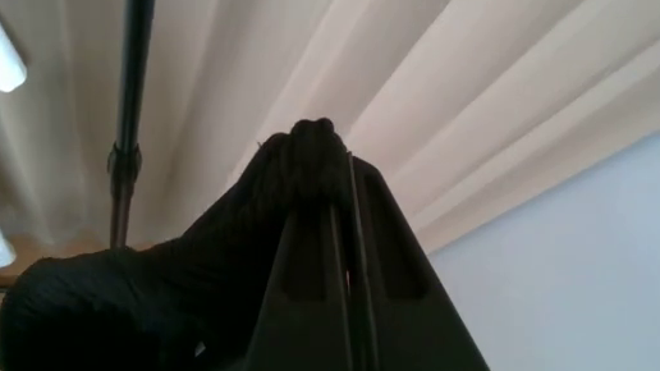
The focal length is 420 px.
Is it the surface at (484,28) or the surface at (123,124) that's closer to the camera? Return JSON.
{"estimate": "surface at (123,124)"}
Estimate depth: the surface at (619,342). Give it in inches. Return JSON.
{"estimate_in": 35.3}
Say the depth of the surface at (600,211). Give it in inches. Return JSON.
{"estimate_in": 37.9}
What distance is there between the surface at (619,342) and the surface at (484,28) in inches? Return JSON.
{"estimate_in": 29.0}
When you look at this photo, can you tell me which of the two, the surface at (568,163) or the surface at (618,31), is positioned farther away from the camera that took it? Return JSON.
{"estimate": "surface at (568,163)"}
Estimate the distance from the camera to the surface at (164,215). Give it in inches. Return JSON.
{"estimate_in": 43.3}
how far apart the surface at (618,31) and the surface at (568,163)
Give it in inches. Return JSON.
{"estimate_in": 15.6}
